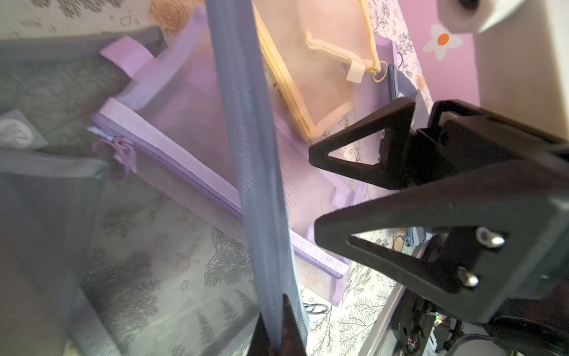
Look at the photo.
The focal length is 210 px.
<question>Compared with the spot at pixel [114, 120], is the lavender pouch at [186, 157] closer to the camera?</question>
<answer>nope</answer>
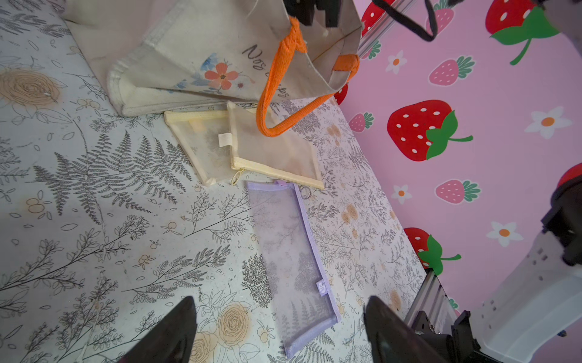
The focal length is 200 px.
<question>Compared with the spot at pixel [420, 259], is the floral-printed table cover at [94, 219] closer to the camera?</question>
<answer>yep</answer>
